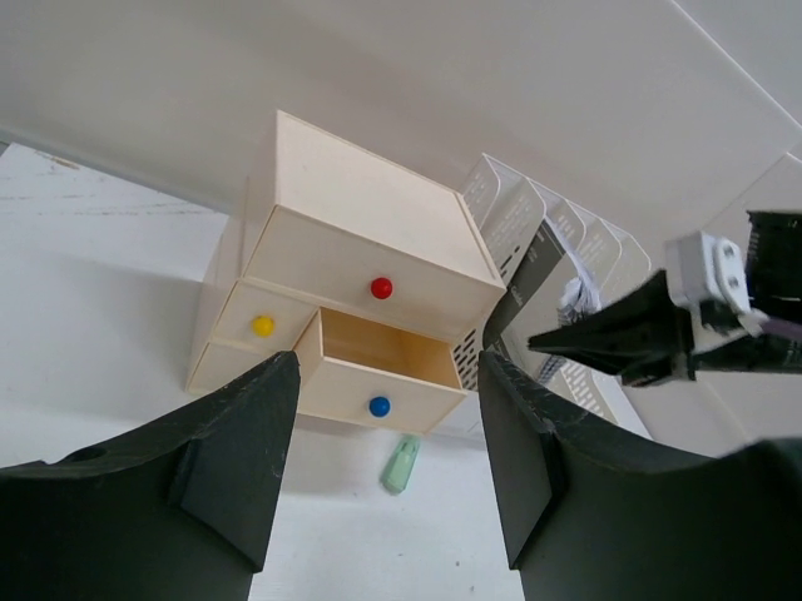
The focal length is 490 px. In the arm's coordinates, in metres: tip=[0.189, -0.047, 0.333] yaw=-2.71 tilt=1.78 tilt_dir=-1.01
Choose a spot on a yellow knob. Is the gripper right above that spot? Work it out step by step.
Yellow knob: at (263, 326)
Where the gripper would land: below the picture
Error right in the picture ≈ -0.016 m
Error up in the picture ≈ 0.225 m
Picture right, in the arm's axes = (cos(yaw), sin(yaw)) = (cos(-2.71), sin(-2.71)) = (-0.908, -0.418)
Picture up, in the arm's axes = (-sin(yaw), cos(yaw)) = (0.418, -0.908)
Move = error right × picture right + error up × picture up = -0.016 × (-0.908, -0.418) + 0.225 × (0.418, -0.908) = (0.109, -0.198) m
Goal = tip + move = (0.189, -0.047) + (0.109, -0.198) = (0.298, -0.245) m
Distance to move = √(0.109² + (-0.198)²) = 0.226 m
Lined up (within 0.02 m)? 0.226 ≥ 0.02, so no
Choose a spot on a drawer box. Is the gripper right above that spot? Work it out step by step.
Drawer box: at (352, 378)
Where the gripper would land: below the picture
Error right in the picture ≈ 0.067 m
Error up in the picture ≈ 0.188 m
Picture right, in the arm's axes = (cos(yaw), sin(yaw)) = (cos(-2.71), sin(-2.71)) = (-0.908, -0.418)
Picture up, in the arm's axes = (-sin(yaw), cos(yaw)) = (0.418, -0.908)
Move = error right × picture right + error up × picture up = 0.067 × (-0.908, -0.418) + 0.188 × (0.418, -0.908) = (0.018, -0.199) m
Goal = tip + move = (0.189, -0.047) + (0.018, -0.199) = (0.207, -0.246) m
Distance to move = √(0.018² + (-0.199)²) = 0.200 m
Lined up (within 0.02 m)? 0.200 ≥ 0.02, so no
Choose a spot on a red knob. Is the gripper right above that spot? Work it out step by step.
Red knob: at (380, 287)
Where the gripper would land: below the picture
Error right in the picture ≈ 0.056 m
Error up in the picture ≈ 0.239 m
Picture right, in the arm's axes = (cos(yaw), sin(yaw)) = (cos(-2.71), sin(-2.71)) = (-0.908, -0.418)
Picture up, in the arm's axes = (-sin(yaw), cos(yaw)) = (0.418, -0.908)
Move = error right × picture right + error up × picture up = 0.056 × (-0.908, -0.418) + 0.239 × (0.418, -0.908) = (0.049, -0.240) m
Goal = tip + move = (0.189, -0.047) + (0.049, -0.240) = (0.238, -0.287) m
Distance to move = √(0.049² + (-0.240)²) = 0.245 m
Lined up (within 0.02 m)? 0.245 ≥ 0.02, so no
